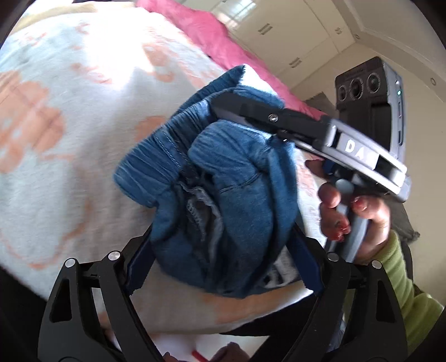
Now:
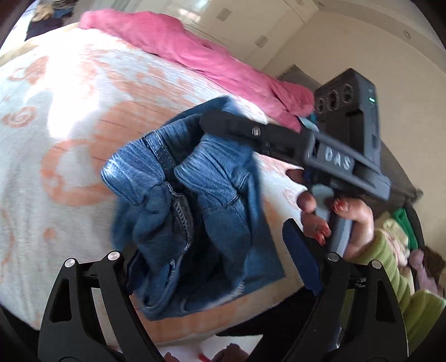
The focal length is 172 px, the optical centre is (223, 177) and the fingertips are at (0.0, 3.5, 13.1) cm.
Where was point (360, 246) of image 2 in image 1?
[375, 245]
